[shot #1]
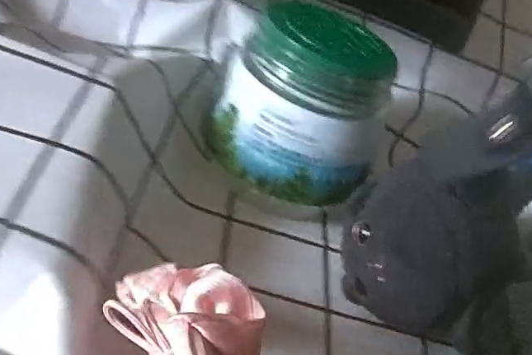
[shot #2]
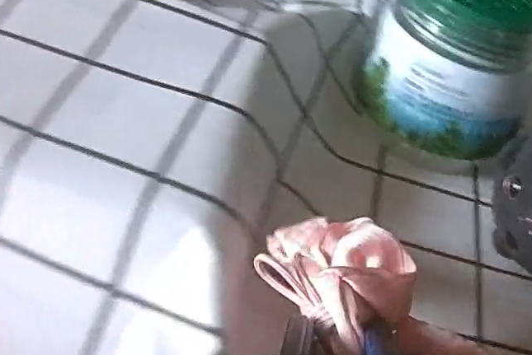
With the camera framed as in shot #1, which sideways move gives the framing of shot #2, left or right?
left
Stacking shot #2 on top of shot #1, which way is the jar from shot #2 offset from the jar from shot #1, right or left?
right
